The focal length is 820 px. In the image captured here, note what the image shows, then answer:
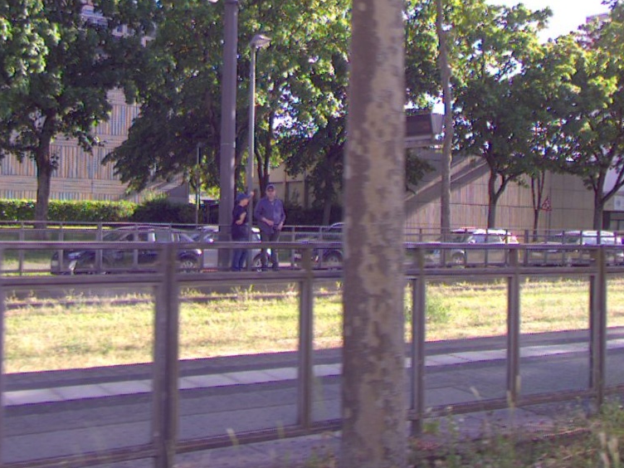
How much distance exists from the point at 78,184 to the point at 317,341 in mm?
44693

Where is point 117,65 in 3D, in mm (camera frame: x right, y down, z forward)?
(-6776, -5624, 27768)

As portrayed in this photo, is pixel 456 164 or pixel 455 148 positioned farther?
pixel 456 164

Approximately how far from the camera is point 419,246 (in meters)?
4.21

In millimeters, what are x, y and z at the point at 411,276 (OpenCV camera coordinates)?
(484, 204, 4145)

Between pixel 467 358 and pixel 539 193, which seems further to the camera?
pixel 539 193

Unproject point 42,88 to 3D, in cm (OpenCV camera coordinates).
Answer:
(-969, -503, 2846)

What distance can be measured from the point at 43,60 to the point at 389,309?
84.9 feet

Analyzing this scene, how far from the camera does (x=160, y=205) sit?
52.8 m

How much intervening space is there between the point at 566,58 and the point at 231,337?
3627cm

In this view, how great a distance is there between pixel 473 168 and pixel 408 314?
168 feet

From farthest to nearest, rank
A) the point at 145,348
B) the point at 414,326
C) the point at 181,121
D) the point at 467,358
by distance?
the point at 181,121 → the point at 145,348 → the point at 467,358 → the point at 414,326

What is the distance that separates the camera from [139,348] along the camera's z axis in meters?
8.04

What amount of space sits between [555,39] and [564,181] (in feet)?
69.6

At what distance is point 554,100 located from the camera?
40.2m

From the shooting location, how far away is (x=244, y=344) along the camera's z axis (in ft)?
28.0

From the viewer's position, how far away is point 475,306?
12752mm

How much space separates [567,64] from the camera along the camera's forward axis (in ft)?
142

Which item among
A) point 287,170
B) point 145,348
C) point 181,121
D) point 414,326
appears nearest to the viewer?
point 414,326

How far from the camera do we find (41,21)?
24.1 meters

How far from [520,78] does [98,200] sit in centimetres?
2615

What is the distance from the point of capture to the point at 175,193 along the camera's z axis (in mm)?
55375

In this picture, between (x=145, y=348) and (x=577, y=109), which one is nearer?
(x=145, y=348)
